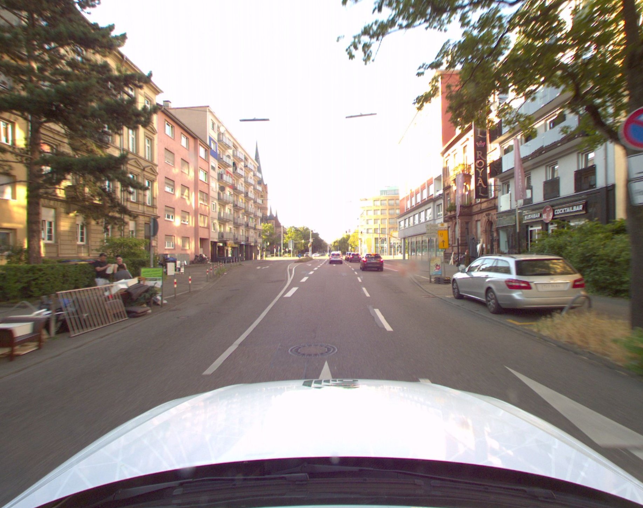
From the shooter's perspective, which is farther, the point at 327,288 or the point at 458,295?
the point at 327,288

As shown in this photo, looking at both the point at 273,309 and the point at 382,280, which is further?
the point at 382,280

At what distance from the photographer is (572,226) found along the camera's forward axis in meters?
12.5

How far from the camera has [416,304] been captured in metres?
10.1

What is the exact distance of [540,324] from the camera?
6811 mm

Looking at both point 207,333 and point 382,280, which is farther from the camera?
point 382,280

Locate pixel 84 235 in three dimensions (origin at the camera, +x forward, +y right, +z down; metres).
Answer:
(23.29, -16.06, -1.25)

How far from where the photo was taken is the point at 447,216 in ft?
113

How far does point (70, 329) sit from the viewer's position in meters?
7.09

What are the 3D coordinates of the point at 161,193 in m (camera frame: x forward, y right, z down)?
(33.26, -15.58, -5.85)

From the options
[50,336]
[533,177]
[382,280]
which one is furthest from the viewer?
[533,177]

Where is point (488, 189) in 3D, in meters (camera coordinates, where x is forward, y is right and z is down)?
(28.77, 14.26, -5.42)

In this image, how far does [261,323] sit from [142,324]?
318cm

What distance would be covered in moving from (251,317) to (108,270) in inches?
231

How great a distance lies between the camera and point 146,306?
383 inches

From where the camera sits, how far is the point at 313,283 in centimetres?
1659

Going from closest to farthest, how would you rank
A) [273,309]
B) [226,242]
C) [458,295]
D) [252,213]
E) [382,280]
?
[273,309] < [458,295] < [382,280] < [226,242] < [252,213]

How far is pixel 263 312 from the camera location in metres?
9.12

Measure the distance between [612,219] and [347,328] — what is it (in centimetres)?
1622

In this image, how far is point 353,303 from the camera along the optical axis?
10254 millimetres

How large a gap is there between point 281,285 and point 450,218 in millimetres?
24076

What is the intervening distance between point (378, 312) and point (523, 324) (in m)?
3.22

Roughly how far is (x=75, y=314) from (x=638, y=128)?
34.9ft
